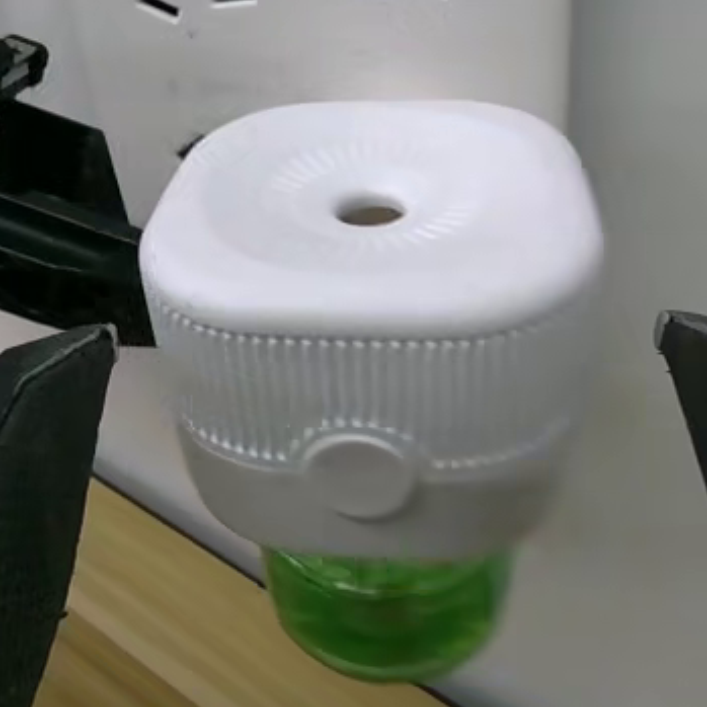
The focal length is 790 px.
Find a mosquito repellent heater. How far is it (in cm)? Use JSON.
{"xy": [373, 327], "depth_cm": 8.2}
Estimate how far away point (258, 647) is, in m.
0.321
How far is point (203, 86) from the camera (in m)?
0.133
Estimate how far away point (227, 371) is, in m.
0.090
